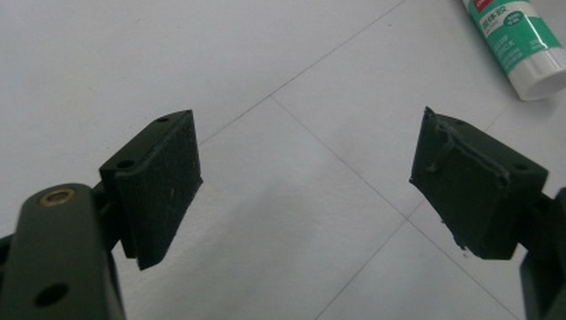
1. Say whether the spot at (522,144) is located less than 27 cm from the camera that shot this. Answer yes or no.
yes
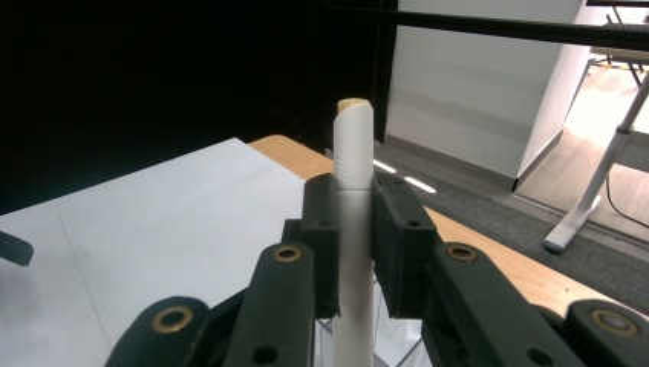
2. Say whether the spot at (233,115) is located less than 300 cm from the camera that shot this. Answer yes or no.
yes
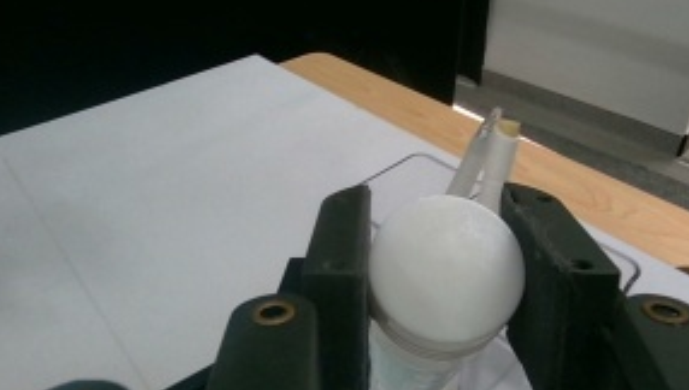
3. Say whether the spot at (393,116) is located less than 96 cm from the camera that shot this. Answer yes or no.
yes
